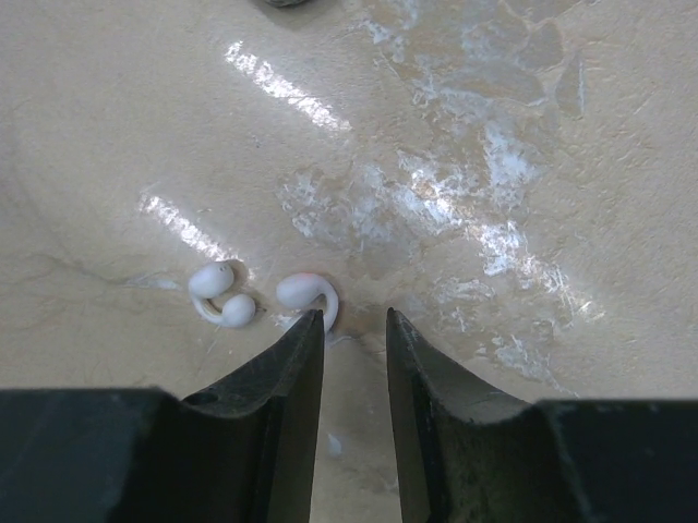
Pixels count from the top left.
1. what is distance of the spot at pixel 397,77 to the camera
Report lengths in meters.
Depth: 0.164 m.
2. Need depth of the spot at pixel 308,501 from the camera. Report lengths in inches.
About 4.0 in from the camera.
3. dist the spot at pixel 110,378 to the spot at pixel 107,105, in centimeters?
I'd say 11.5 cm.
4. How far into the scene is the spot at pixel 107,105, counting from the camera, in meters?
Maybe 0.174 m.
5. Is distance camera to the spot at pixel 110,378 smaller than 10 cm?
no
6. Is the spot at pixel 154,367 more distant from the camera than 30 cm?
no
